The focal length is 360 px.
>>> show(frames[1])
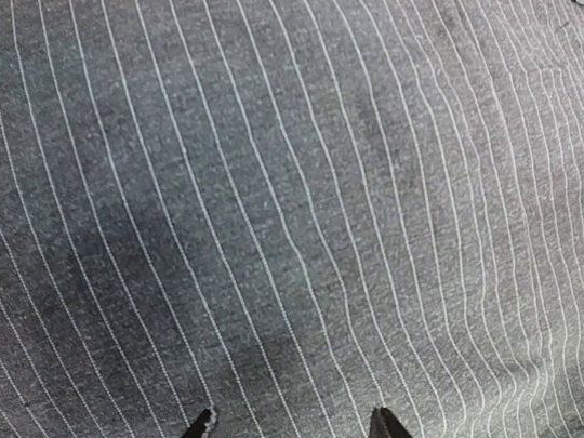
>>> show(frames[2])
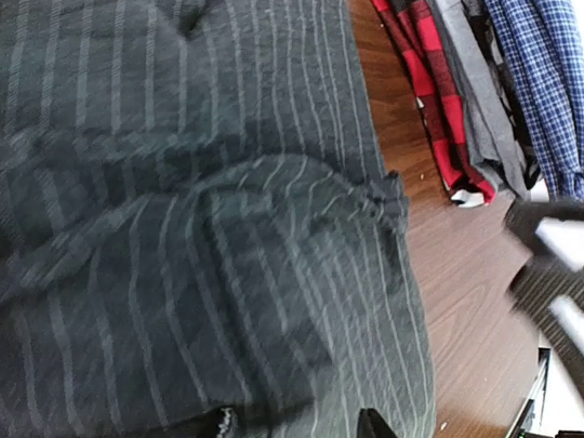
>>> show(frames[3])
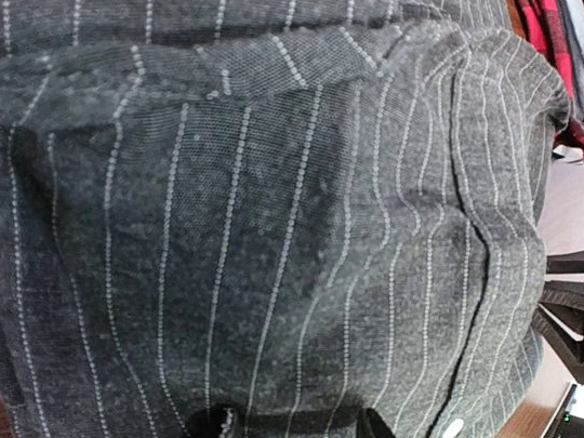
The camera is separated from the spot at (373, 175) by 3.6 inches.
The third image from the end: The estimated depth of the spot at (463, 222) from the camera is 5.7 inches.
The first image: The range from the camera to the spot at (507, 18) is 6.2 inches.
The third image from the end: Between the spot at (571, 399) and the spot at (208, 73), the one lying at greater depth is the spot at (571, 399).
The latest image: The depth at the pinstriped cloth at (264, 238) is 3.0 inches.
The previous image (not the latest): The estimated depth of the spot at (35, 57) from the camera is 3.6 inches.
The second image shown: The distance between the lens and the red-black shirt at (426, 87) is 10.2 inches.
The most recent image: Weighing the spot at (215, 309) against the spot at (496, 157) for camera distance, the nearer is the spot at (215, 309).
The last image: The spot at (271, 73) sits 2.8 inches from the camera.
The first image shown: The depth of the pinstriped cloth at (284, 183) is 4.8 inches.
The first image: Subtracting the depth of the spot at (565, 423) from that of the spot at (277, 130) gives -2.0 inches.
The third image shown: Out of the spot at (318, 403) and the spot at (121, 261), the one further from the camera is the spot at (318, 403).
